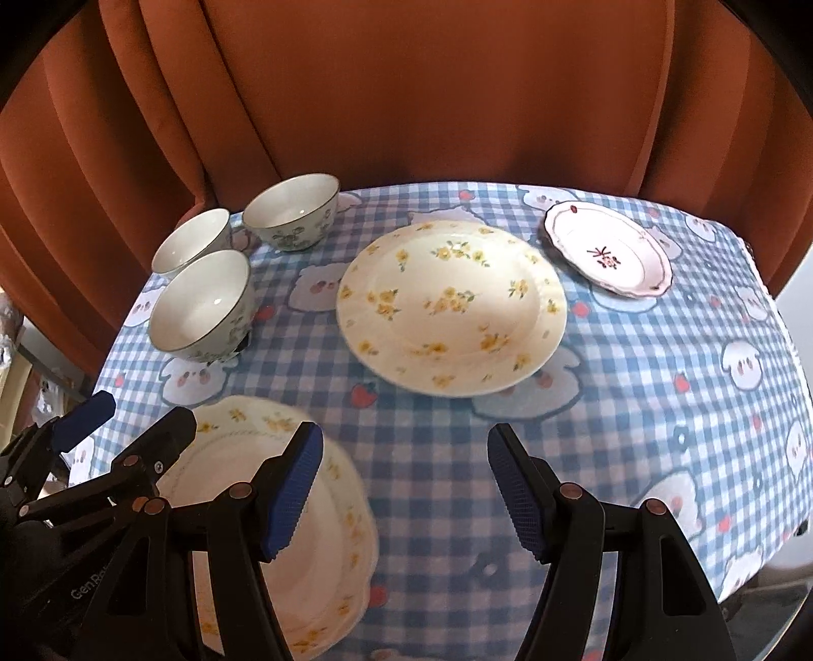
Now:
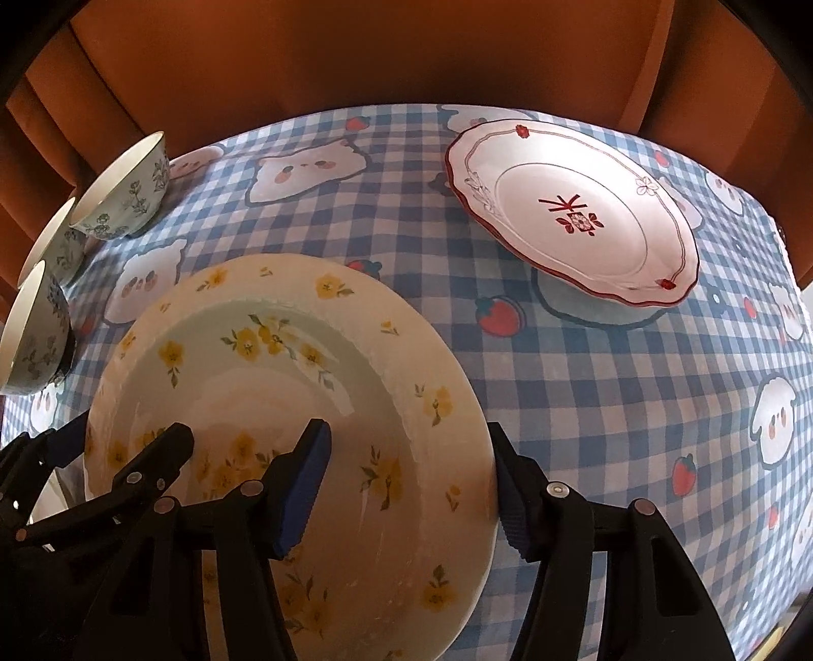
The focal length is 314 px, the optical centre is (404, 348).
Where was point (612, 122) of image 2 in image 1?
[620, 190]
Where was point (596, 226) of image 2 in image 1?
[616, 263]
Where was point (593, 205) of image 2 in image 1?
[614, 251]
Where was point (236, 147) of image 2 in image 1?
[372, 198]
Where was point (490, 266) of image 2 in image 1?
[570, 285]
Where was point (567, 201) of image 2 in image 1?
[600, 251]
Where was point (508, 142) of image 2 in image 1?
[567, 216]
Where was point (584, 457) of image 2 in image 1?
[628, 367]
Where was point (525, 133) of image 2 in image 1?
[575, 210]
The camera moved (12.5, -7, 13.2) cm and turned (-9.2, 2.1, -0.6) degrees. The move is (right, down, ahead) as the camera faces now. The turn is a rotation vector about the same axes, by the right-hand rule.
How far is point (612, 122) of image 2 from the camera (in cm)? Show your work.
In image 1: (620, 190)
Lens distortion: too large to triangulate
Depth ≈ 22.1 cm
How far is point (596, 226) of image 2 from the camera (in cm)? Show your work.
In image 1: (616, 263)
Lens distortion: too large to triangulate
Depth ≈ 16.9 cm
